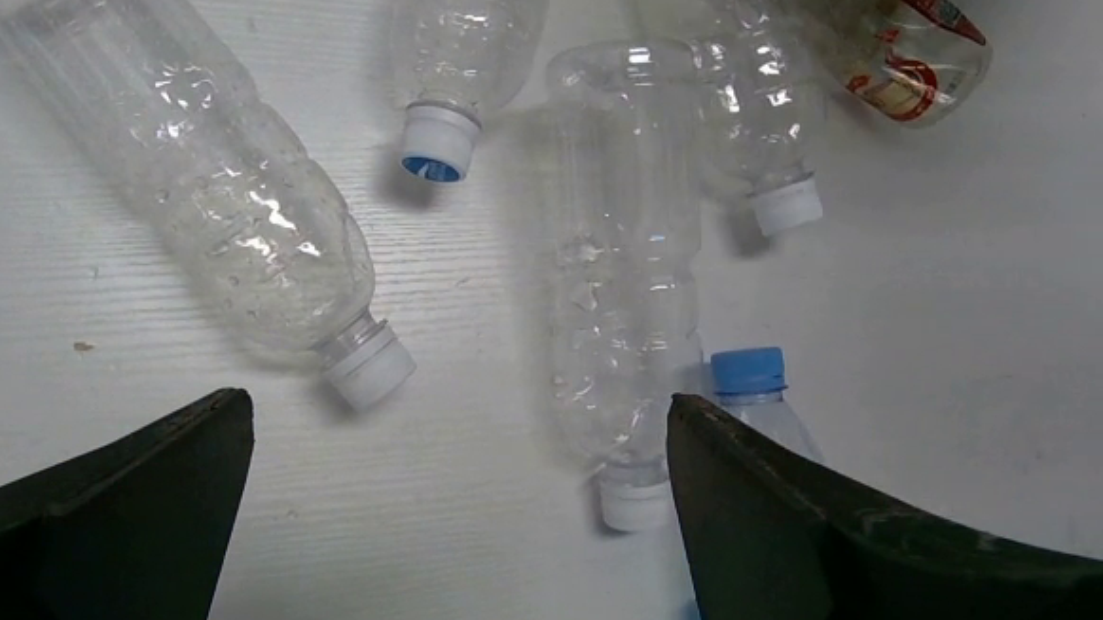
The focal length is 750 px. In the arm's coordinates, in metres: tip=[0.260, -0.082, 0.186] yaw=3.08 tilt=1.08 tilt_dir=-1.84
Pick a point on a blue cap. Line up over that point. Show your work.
Blue cap: at (747, 372)
Going straight down, the gripper lands at: (322, 426)
Gap right in the picture ≈ 0.182 m
Gap up in the picture ≈ 0.025 m
Picture right, in the arm's axes = (cos(yaw), sin(yaw)) = (cos(3.08), sin(3.08)) = (-0.998, 0.062)
Picture up, in the arm's axes = (-sin(yaw), cos(yaw)) = (-0.062, -0.998)
Move = gap right × picture right + gap up × picture up = 0.182 × (-0.998, 0.062) + 0.025 × (-0.062, -0.998) = (-0.183, -0.014) m
Target = tip + move = (0.260, -0.082) + (-0.183, -0.014) = (0.077, -0.096) m
Distance to move = √((-0.183)² + (-0.014)²) = 0.184 m
Lined up before the move (within 0.02 m)? 0.184 ≥ 0.02, so no
